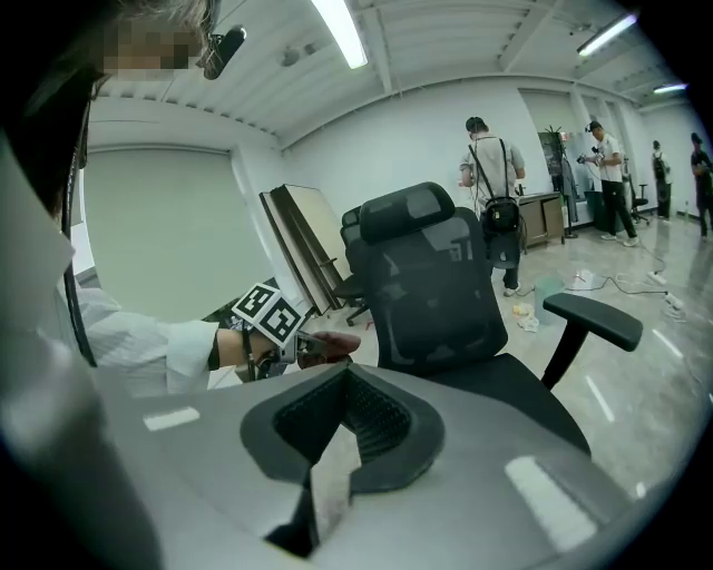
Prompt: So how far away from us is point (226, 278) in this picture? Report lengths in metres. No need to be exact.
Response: It's roughly 1.56 metres from the lens.

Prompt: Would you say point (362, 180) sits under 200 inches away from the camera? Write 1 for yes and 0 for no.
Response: 1

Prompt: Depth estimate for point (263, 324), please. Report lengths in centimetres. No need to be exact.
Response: Estimated at 23 centimetres.

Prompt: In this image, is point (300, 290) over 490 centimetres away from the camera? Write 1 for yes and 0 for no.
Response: 0

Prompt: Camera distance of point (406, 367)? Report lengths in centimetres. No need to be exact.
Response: It's 55 centimetres away.

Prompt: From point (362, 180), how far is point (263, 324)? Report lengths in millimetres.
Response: Around 2758 millimetres, point to point.

